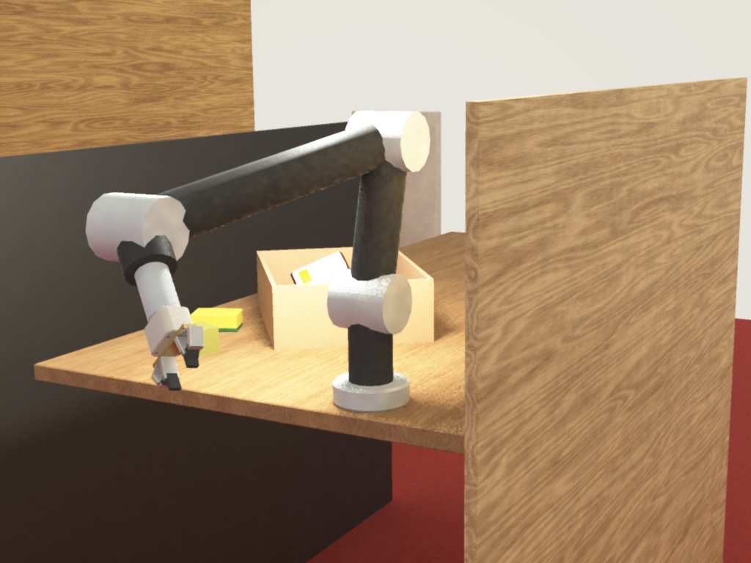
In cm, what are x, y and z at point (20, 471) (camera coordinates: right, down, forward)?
(-72.3, 38.7, 226.7)

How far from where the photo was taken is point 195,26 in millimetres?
7075

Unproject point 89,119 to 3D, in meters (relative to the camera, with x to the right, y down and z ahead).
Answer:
(-1.627, -0.921, 6.344)

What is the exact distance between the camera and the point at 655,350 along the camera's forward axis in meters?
2.36

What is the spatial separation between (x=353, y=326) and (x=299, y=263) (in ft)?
2.48

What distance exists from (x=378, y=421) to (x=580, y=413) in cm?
46.8

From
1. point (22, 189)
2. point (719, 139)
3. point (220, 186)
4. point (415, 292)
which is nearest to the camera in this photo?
point (220, 186)

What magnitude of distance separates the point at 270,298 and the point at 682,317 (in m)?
1.01

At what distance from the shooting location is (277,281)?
2422 millimetres

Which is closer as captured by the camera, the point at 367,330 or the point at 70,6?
the point at 367,330

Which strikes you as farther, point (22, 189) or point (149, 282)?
point (22, 189)

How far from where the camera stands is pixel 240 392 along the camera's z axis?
179.0 cm

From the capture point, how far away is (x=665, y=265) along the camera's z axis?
2.37m

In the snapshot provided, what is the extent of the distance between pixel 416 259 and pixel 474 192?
1475 millimetres

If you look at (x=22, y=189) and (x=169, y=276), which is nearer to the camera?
(x=169, y=276)

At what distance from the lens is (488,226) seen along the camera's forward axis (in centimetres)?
152.3

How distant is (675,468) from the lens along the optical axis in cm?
260.5

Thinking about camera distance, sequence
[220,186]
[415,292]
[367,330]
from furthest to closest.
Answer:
[415,292]
[367,330]
[220,186]

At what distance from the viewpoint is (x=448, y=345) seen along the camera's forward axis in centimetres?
206.8

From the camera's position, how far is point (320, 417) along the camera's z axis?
169.2 centimetres

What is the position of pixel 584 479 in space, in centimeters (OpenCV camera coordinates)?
(37.6, 35.5, 200.2)

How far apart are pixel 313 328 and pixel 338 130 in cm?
130.0

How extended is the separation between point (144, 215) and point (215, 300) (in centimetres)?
140.1
